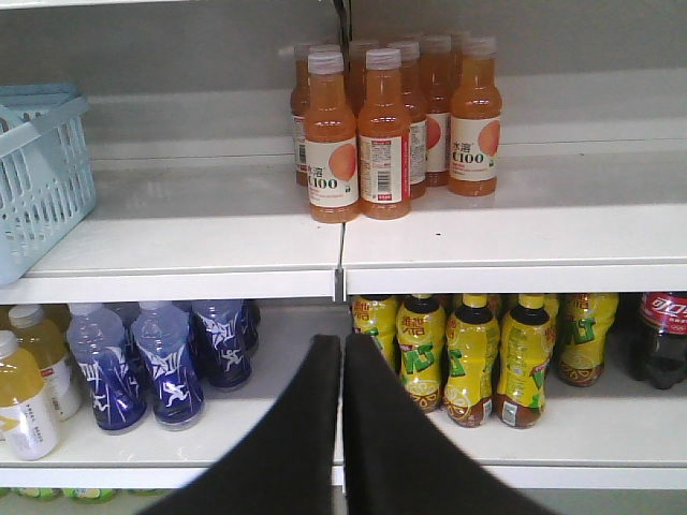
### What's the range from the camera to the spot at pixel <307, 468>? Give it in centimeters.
7 cm

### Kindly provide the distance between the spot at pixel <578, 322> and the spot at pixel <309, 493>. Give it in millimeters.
773 mm

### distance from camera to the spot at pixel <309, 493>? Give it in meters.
0.06 m

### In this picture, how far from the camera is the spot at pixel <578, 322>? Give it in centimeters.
75 cm

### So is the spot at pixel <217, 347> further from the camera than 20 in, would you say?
yes

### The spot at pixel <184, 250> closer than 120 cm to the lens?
yes

